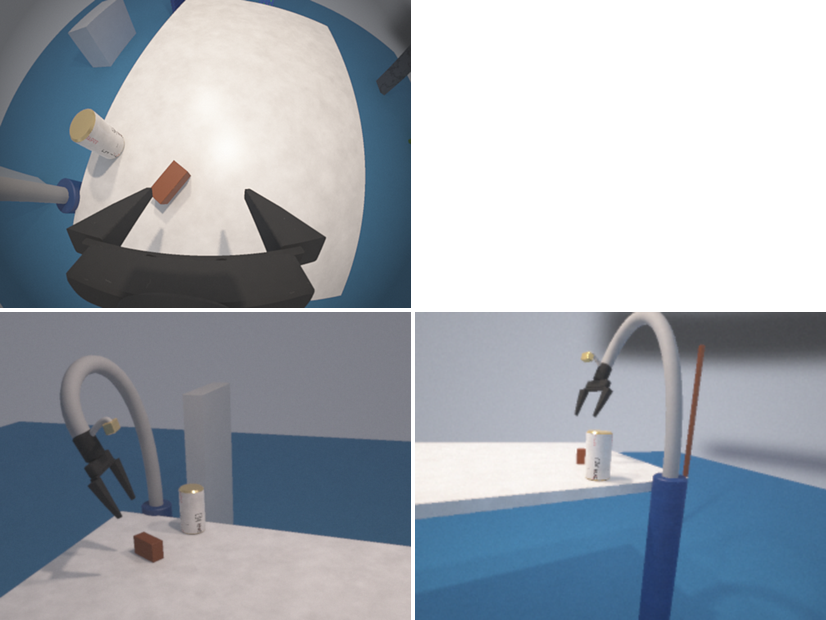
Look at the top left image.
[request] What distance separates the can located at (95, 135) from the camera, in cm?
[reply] 24.7 cm.
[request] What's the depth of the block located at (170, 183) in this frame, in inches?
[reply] 10.8 in.
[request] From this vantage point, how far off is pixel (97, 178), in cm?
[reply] 33.0 cm.
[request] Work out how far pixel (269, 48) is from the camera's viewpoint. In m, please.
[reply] 0.426 m.
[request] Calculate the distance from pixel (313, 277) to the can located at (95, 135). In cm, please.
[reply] 53.3 cm.
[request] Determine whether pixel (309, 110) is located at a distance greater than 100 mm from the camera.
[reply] Yes.
